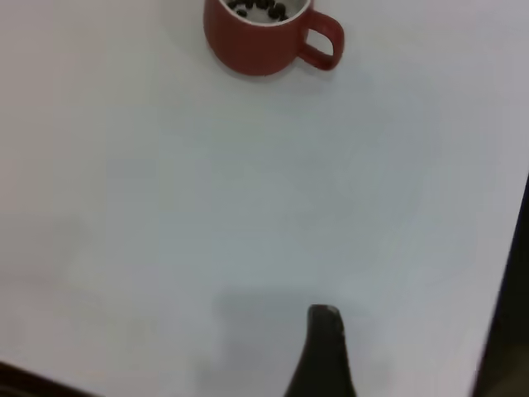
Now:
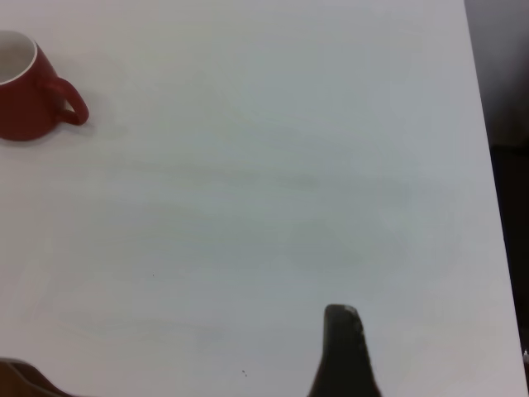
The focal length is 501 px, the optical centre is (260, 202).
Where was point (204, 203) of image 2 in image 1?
[179, 163]
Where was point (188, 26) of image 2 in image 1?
out of view
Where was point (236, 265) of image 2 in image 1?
[197, 250]
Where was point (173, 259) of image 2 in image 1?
[129, 225]
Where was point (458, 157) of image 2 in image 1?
[487, 178]
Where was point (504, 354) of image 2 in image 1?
out of view
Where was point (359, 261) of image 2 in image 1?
[333, 278]
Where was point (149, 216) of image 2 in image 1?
[111, 164]
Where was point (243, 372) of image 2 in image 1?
[175, 371]
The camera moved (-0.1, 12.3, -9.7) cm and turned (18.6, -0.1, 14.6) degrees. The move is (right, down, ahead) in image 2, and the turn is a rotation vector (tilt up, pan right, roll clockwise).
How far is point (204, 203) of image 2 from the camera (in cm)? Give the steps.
Match in image 1: (179, 163)
Lens distortion: small
With the camera's turn undone = (179, 163) rotated by (-18.6, 0.1, -14.6) degrees = (191, 349)
Disparity in y = 349 - 203 = 146 px
Pixels from centre = 349 - 202 = 147 px
Depth = (focal length * move down - pixels from centre * move ahead) / disparity = (501 * 12.3 - 147 * (-9.7)) / 146 = (6162.3 - (-1425.9)) / 146 = 7588.2 / 146 = 52.0 cm
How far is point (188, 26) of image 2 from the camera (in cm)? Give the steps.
Match in image 1: out of view, so can't triangulate
Depth by eye ≈ 64.2 cm
